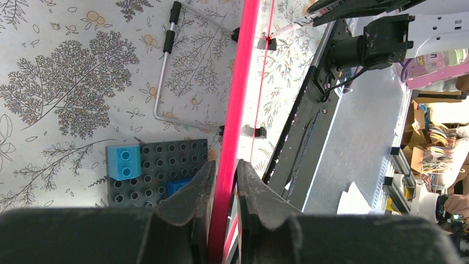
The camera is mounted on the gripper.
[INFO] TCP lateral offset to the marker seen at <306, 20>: right by 88 millimetres
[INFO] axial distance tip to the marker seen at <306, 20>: 207 millimetres
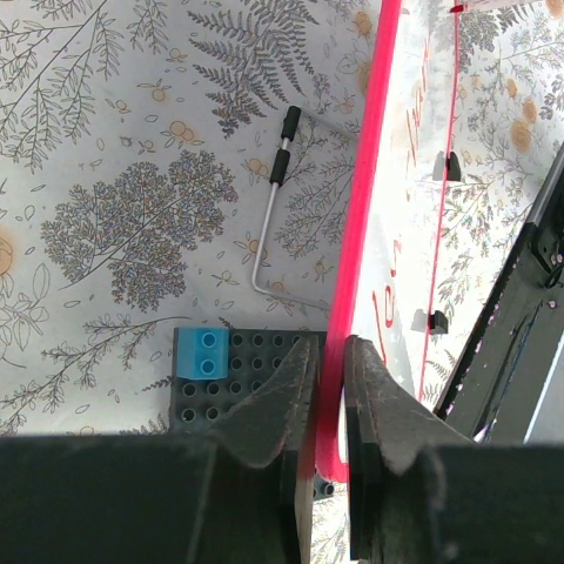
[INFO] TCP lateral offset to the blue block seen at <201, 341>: left by 87 millimetres
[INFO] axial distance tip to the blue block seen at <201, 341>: 95 millimetres
